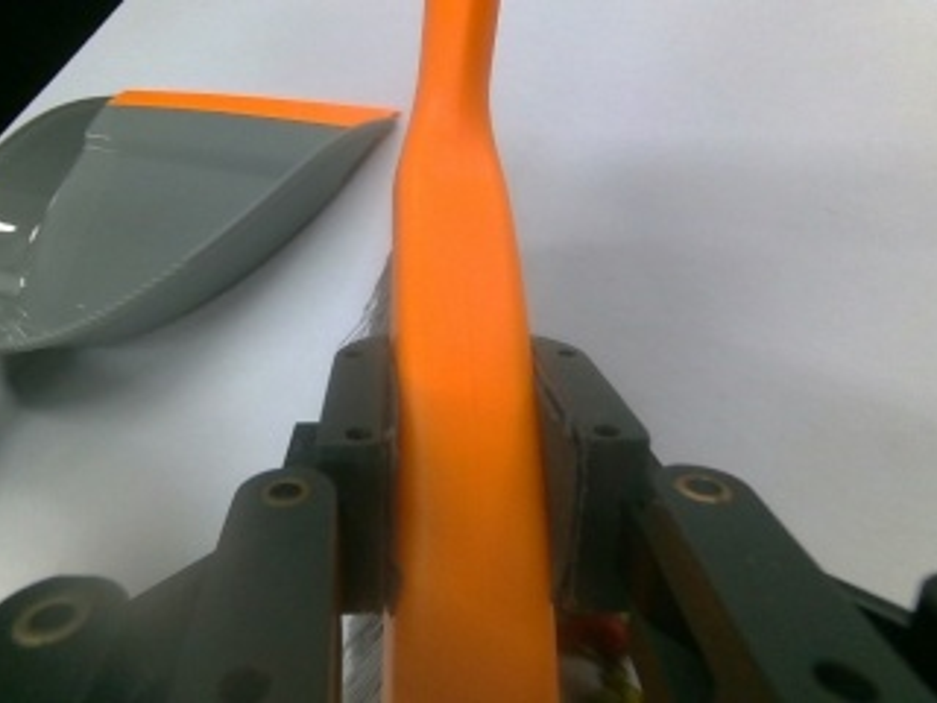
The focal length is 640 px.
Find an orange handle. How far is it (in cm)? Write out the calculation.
Position in the image: (467, 411)
Opposite edges: (390, 351), (531, 351)
Size in pixels = 531 − 390 = 141 px
Real size ≈ 2.0 cm
Depth = focal length × real size / size in pixels = 640 × 2.0 / 141 = 9.1 cm
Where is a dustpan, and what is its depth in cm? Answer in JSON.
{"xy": [130, 221], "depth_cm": 26.6}
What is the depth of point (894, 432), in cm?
12.4
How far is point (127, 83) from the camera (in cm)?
34.4
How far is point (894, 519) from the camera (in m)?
0.117
